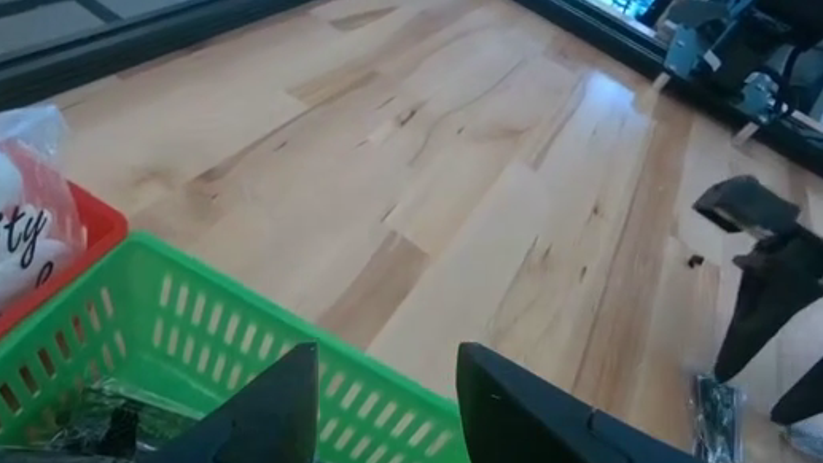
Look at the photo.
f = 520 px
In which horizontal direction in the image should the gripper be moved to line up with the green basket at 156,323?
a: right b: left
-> b
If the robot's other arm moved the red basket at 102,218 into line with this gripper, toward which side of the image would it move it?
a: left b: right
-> b
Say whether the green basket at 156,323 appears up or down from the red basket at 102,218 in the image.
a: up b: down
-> b
